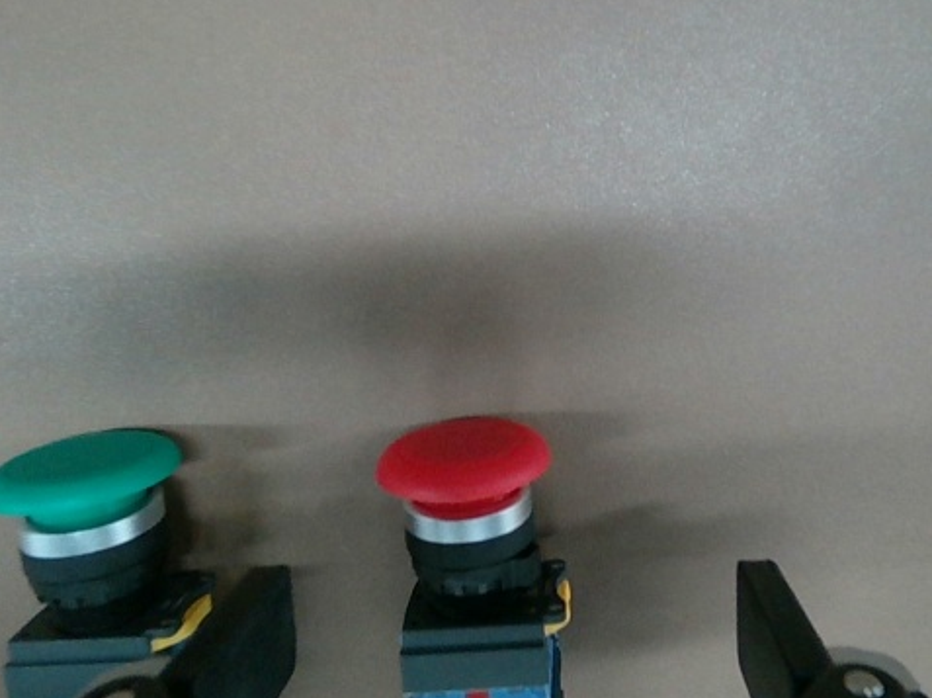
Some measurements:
If the picture stays fixed, which way must the frame move to put the green button near 77,483 in the centre, left or right?
left
Seen from the reverse side of a transparent slide of this photo, which side of the green button near 77,483 is the red button near 467,466 on: right or left?
left
